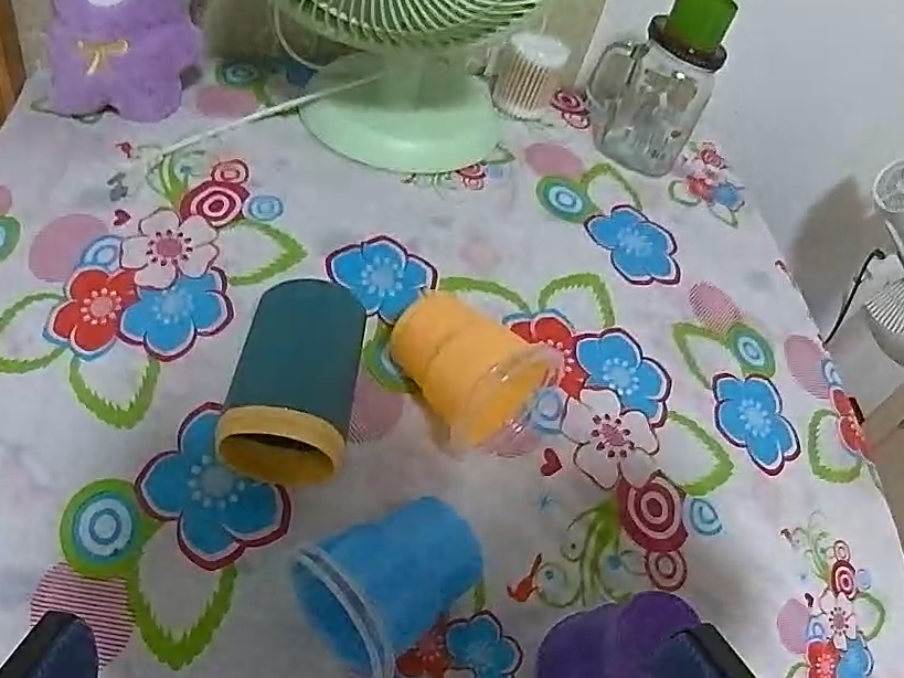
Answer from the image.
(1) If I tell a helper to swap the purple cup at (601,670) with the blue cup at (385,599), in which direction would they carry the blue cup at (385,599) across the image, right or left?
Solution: Right.
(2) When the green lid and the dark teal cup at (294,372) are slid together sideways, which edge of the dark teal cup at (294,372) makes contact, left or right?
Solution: Right.
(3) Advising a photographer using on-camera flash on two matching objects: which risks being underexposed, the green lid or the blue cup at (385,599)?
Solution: The green lid.
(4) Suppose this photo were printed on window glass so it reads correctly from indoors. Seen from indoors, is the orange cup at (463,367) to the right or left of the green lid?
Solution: Left.
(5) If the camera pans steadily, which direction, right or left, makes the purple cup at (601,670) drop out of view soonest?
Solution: Left.
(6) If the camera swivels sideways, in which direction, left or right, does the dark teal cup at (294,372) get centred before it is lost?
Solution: Left.
